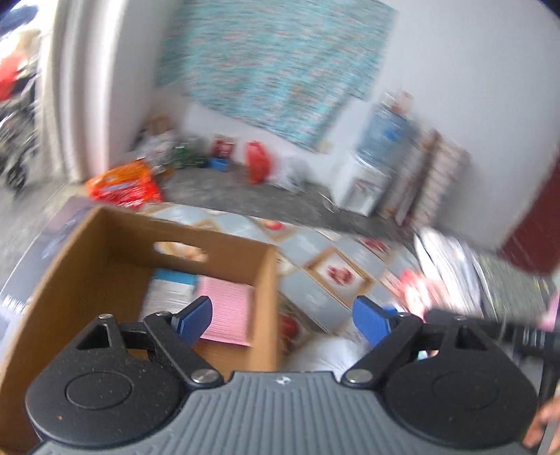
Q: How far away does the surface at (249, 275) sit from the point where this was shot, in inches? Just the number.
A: 16.7
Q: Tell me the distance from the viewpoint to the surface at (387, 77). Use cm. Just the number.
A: 142.1
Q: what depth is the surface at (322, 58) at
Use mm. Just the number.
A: 1390
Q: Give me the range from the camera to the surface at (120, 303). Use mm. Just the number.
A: 336
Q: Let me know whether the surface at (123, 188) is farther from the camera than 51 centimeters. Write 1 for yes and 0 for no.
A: 1
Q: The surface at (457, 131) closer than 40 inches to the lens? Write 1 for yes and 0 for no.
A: 0
